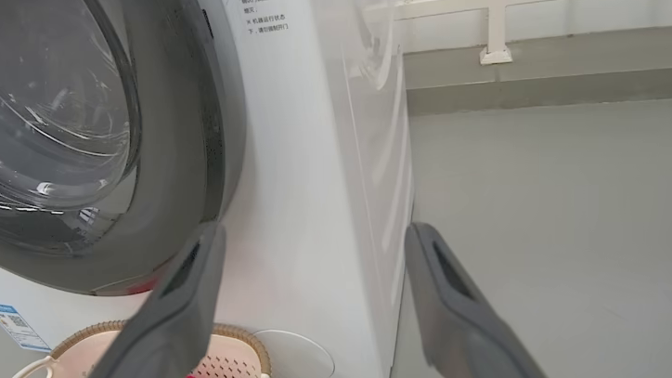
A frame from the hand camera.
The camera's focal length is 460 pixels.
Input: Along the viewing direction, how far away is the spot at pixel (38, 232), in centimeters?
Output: 43.5 centimeters
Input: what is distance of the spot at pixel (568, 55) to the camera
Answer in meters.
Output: 1.107 meters
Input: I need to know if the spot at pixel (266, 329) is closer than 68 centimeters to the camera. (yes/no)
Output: Yes
